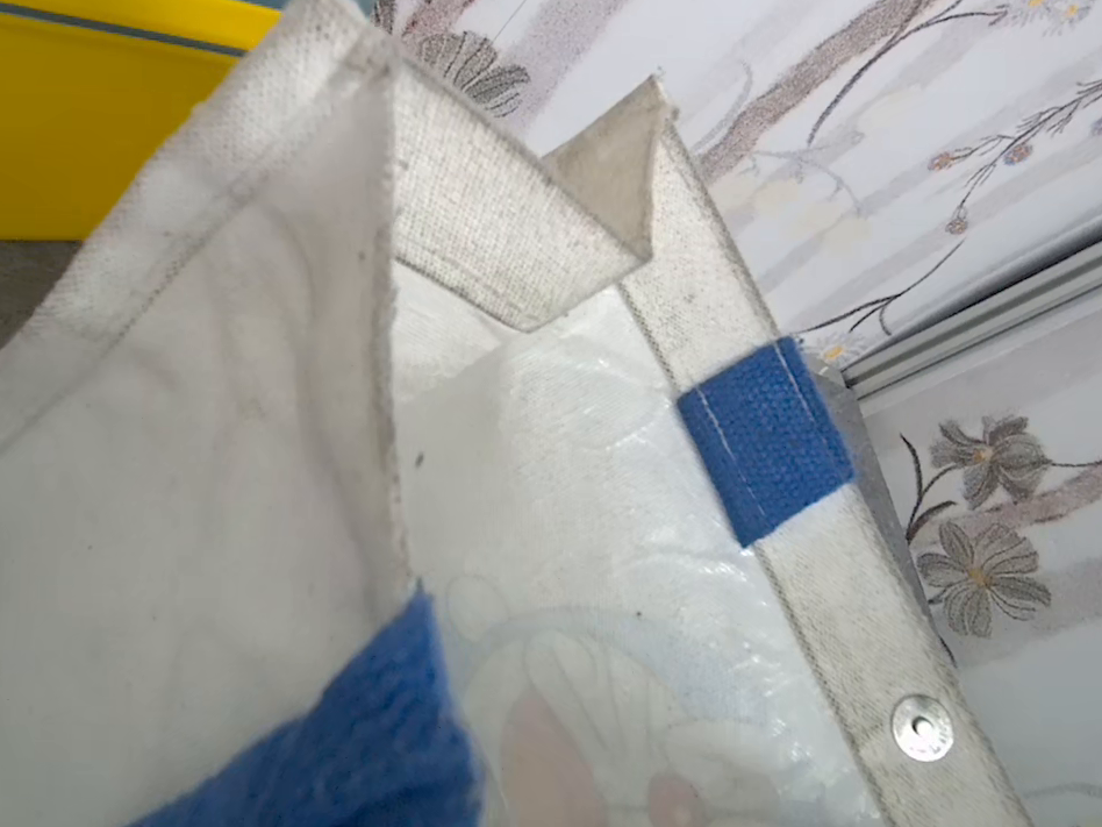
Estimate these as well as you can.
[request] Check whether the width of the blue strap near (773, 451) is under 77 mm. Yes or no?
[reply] Yes.
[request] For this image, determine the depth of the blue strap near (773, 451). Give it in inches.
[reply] Looks like 8.0 in.
